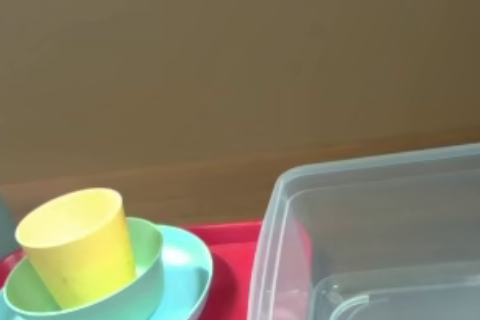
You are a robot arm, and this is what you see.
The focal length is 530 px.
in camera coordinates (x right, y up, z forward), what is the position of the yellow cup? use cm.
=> (-12.1, -4.7, 33.9)
